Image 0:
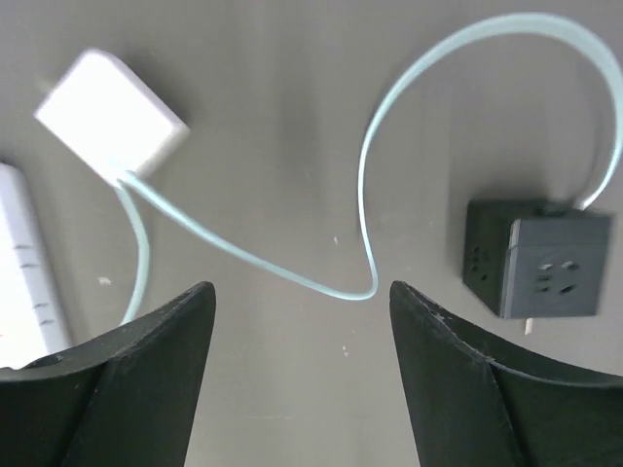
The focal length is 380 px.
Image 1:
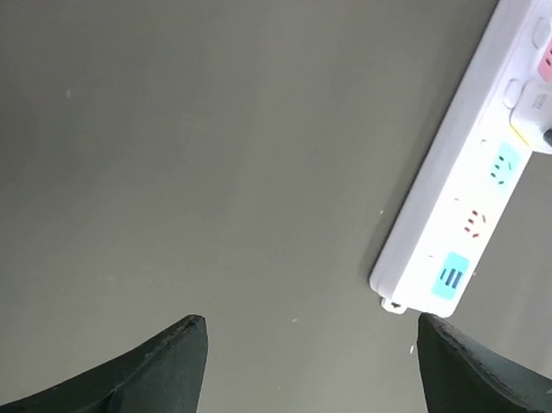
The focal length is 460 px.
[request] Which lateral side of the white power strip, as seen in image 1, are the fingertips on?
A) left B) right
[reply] A
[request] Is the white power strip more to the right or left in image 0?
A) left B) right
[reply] A
